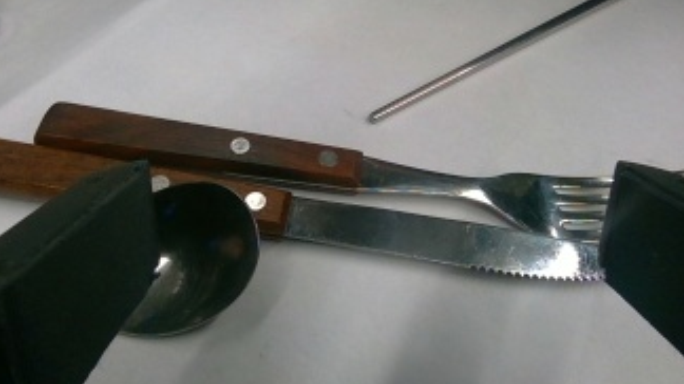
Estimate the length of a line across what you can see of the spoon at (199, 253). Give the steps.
Actual size ≈ 3.6 cm
Opposite edges: (181, 331), (216, 184)
Apparent size = √((216 - 181)² + (331 - 184)²) = 151 px
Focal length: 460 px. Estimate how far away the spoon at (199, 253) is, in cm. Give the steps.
Depth = focal length × actual size / apparent size = 460 × 3.6 / 151 = 11.0 cm
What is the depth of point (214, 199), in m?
0.117
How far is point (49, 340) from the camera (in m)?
0.062
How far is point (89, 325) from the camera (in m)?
0.070
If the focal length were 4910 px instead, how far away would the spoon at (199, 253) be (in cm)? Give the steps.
Depth = focal length × actual size / apparent size = 4910 × 3.6 / 151 = 117.1 cm
